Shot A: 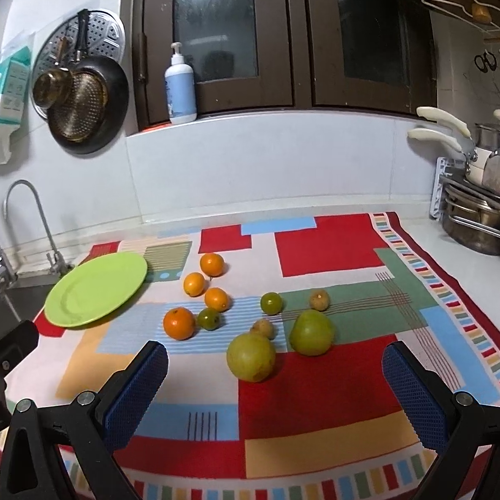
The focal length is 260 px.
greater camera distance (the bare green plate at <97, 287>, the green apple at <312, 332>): the bare green plate
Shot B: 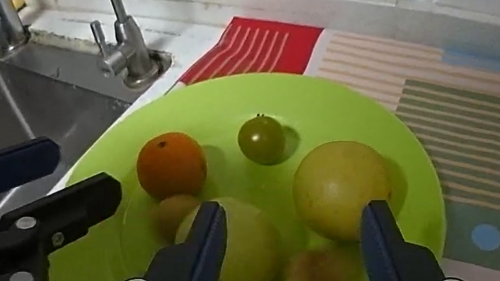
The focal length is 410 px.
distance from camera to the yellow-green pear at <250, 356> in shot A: 23 cm
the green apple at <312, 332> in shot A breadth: 5 cm
